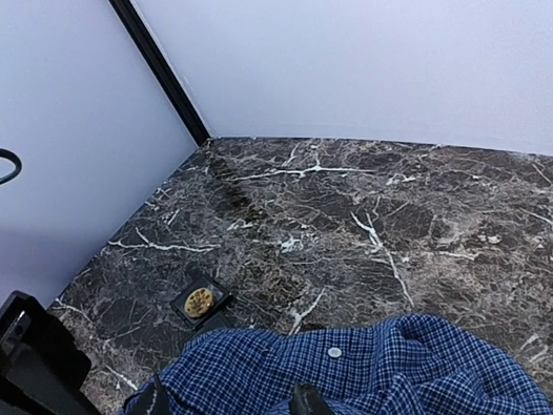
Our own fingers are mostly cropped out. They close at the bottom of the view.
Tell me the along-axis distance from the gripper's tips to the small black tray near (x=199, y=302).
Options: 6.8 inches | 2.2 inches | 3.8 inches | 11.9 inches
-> 11.9 inches
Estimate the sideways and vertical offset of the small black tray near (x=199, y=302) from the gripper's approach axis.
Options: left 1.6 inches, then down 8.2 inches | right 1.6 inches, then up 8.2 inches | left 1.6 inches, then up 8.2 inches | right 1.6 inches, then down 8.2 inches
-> left 1.6 inches, then down 8.2 inches
